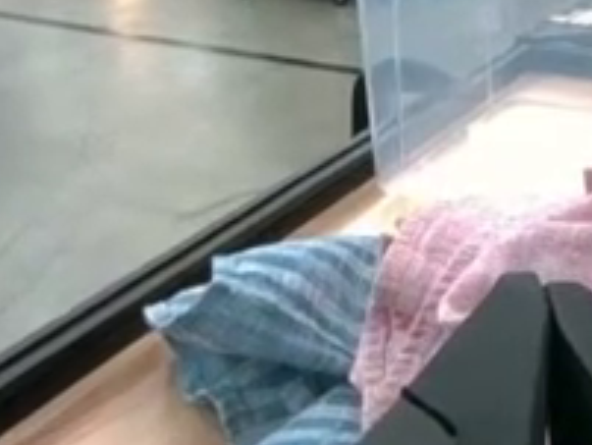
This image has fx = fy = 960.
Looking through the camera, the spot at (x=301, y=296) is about 0.38 metres away.
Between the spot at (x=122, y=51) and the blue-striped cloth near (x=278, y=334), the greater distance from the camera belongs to the spot at (x=122, y=51).
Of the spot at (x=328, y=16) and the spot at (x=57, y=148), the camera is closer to the spot at (x=57, y=148).
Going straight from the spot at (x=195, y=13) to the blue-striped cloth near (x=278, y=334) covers 4.11 metres.
